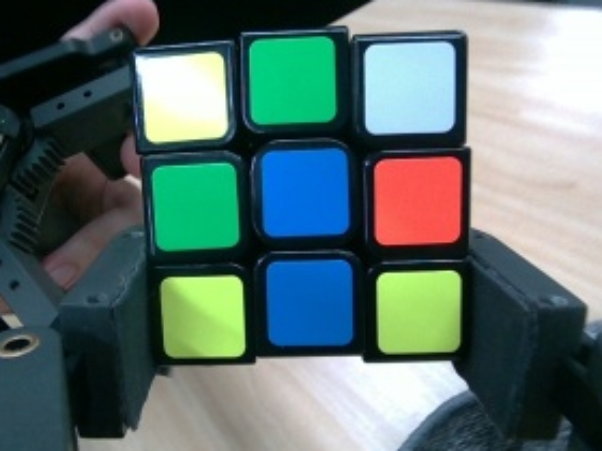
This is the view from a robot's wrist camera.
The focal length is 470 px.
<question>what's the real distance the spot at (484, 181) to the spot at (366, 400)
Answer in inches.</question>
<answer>7.0 inches.</answer>
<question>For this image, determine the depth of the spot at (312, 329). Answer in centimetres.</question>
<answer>8.4 centimetres.</answer>
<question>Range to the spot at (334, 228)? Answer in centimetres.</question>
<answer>8.3 centimetres.</answer>
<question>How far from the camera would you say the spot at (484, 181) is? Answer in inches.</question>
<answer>13.0 inches.</answer>
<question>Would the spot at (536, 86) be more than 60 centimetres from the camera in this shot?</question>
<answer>No.</answer>
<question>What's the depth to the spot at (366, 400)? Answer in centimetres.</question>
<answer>23.4 centimetres.</answer>
